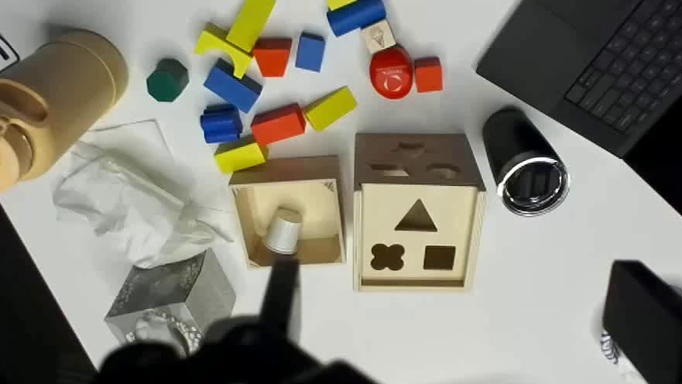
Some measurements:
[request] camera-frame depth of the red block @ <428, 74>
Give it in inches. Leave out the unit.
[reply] 25.7
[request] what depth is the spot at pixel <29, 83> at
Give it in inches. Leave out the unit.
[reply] 20.6
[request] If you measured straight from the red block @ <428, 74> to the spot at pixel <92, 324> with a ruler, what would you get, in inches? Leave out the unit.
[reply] 25.3
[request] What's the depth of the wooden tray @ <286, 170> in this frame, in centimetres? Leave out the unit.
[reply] 71.3
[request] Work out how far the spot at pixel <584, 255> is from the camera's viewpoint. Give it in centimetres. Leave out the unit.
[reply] 80.1
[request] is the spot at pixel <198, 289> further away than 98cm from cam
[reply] No
